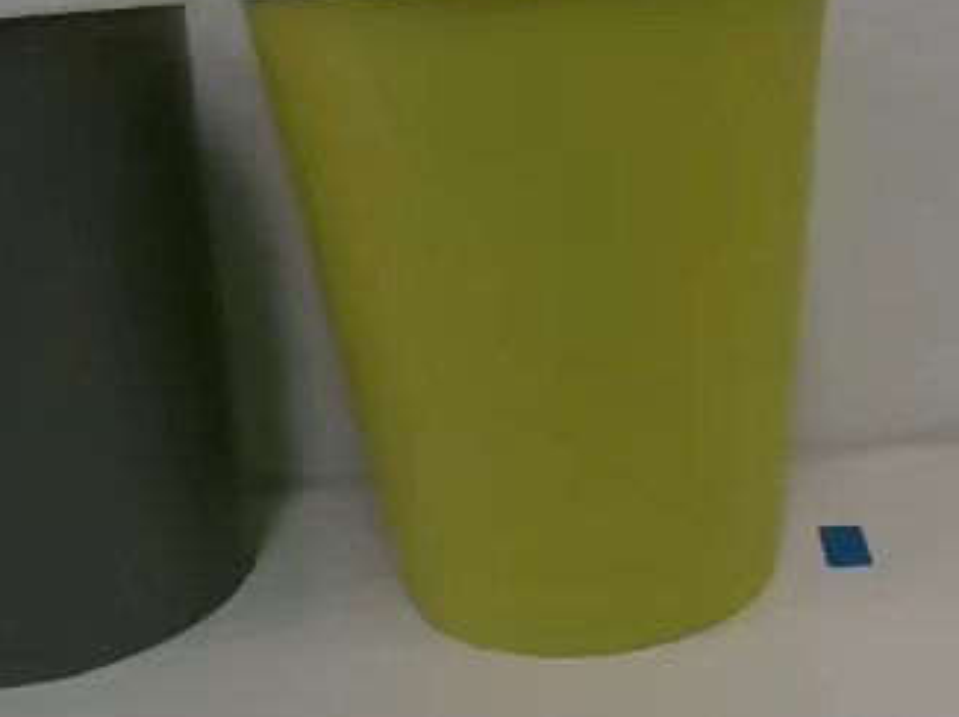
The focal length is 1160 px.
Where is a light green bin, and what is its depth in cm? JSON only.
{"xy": [560, 324], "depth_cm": 36.0}
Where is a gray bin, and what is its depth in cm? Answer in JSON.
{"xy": [63, 351], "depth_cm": 38.6}
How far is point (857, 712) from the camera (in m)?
0.381
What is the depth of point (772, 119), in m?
0.358
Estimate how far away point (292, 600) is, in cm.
47.5
